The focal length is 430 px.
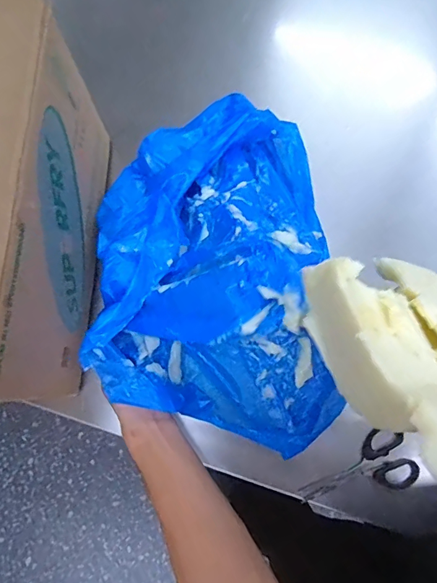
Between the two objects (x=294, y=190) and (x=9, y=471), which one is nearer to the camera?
(x=294, y=190)

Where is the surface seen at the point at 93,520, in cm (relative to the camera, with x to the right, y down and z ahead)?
(-36.4, 66.7, 126.3)

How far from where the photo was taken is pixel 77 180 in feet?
1.566

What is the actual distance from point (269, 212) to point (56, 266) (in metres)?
0.267

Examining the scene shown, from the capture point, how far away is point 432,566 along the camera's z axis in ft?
1.480

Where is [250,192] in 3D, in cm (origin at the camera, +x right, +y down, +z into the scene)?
(3.8, -11.9, 51.2)

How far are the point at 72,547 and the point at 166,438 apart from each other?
3.501 feet

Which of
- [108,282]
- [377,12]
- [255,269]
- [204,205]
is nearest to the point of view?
[255,269]

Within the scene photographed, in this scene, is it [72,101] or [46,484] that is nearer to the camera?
[72,101]

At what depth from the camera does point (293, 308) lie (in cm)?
40.2

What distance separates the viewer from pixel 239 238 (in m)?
0.461

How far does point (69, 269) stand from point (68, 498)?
1.077m

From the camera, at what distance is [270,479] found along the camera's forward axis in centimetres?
53.0

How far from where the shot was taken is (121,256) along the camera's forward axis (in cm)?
48.2

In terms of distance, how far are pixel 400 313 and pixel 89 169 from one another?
0.390 meters

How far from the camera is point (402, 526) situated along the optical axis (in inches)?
19.75

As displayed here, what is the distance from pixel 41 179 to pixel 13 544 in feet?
4.171

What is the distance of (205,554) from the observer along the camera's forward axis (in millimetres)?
374

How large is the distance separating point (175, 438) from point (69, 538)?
1.064m

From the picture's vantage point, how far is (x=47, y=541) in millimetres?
1261

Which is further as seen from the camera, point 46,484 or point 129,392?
point 46,484

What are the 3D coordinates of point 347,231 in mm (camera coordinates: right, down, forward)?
(316, -147, 1047)

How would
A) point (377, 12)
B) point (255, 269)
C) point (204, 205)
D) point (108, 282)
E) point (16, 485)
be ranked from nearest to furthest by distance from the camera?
point (255, 269), point (108, 282), point (204, 205), point (377, 12), point (16, 485)
